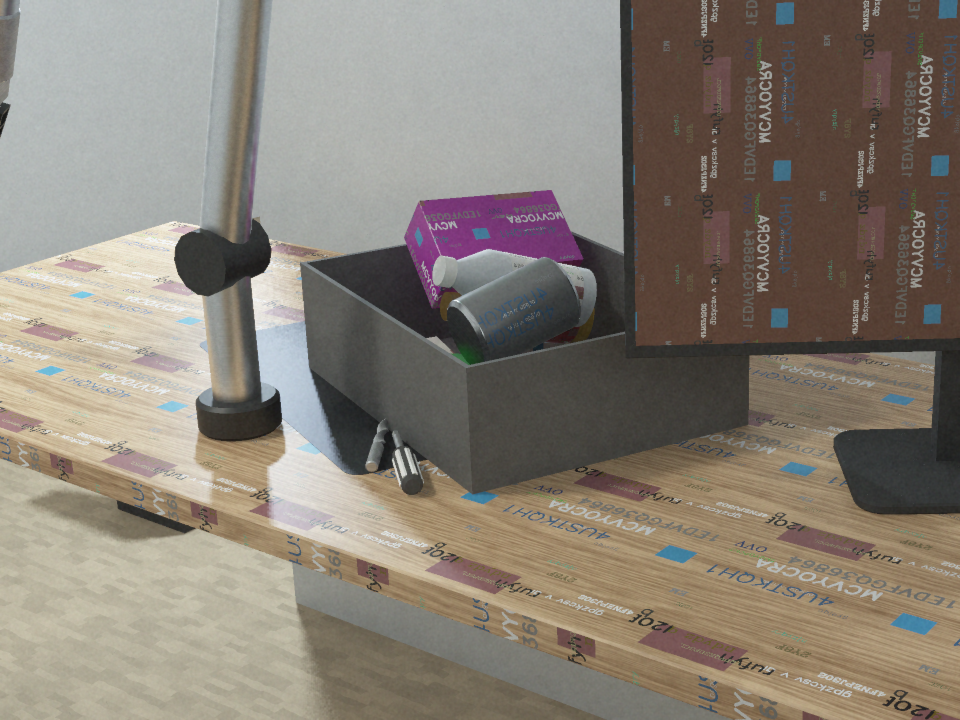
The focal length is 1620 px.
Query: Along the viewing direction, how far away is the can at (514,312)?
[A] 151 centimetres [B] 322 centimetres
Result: A
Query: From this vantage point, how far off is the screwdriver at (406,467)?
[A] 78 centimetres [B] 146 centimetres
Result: B
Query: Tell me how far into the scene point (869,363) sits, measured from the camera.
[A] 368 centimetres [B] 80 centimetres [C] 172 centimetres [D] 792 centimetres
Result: C
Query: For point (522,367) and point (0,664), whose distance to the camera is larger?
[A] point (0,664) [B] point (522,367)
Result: A
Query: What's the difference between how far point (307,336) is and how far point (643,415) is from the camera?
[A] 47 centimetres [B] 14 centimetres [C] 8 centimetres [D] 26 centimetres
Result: D
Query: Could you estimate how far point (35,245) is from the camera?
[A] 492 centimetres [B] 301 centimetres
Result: A
